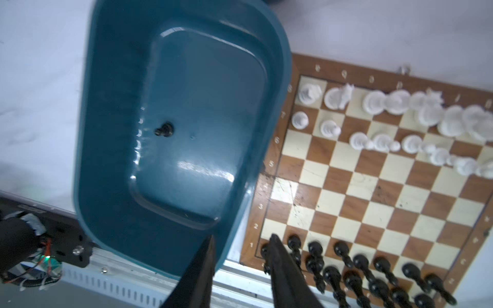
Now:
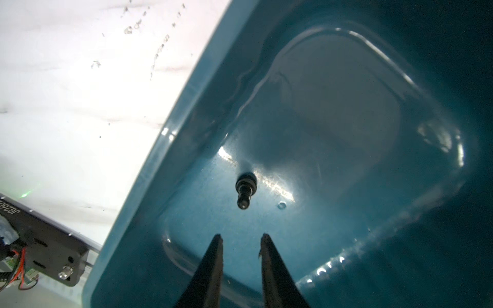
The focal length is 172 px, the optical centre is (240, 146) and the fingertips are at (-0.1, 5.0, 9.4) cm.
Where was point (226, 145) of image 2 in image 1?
[146, 109]
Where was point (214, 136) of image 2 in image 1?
[136, 105]
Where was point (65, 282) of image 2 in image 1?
[79, 263]
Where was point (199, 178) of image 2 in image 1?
[139, 137]
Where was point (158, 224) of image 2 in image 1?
[125, 178]
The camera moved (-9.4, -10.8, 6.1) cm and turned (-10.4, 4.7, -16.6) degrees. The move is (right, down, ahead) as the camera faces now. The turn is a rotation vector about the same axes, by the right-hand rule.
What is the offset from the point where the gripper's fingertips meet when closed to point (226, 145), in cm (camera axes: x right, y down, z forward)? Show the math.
Same point in image 1: (146, 109)
Lens distortion: small
Without the rotation = (146, 109) rotated by (10.4, -4.7, 16.6) degrees = (140, 41)
Shift in y = 41 - 145 = -104 px
Pixels from centre = 41 - 146 = -105 px
Depth = (focal length × move down - pixels from centre × move ahead) / shift = (172 × (-10.8) - (-105) × 6.1) / (-104) = (-1857.6 - (-640.5)) / (-104) = -1217.1 / (-104) = 11.7 cm
Right of the camera = (x - centre x) × depth / focal length = (226 - 240) × 11.7 / 172 = -1.0 cm
Down from the camera = (y - centre y) × depth / focal length = (145 - 146) × 11.7 / 172 = -0.1 cm
Offset = (right, down, depth) - fingertips = (-1.0, -0.1, 11.7) - (-0.1, 5.0, 9.4) = (-0.9, -5.1, 2.3) cm
Between the fingers? no
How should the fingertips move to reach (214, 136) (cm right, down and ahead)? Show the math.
Same point in image 1: (136, 105)
Lens distortion: small
Without the rotation = (136, 105) rotated by (10.4, -4.7, 16.6) degrees = (130, 32)
Shift in y = 32 - 136 = -104 px
Pixels from centre = 32 - 146 = -114 px
Depth = (focal length × move down - pixels from centre × move ahead) / shift = (172 × (-10.8) - (-114) × 6.1) / (-104) = (-1857.6 - (-695.4)) / (-104) = -1162.2 / (-104) = 11.2 cm
Right of the camera = (x - centre x) × depth / focal length = (214 - 240) × 11.2 / 172 = -1.7 cm
Down from the camera = (y - centre y) × depth / focal length = (136 - 146) × 11.2 / 172 = -0.7 cm
Offset = (right, down, depth) - fingertips = (-1.7, -0.7, 11.2) - (-0.1, 5.0, 9.4) = (-1.6, -5.7, 1.8) cm
Between the fingers? no
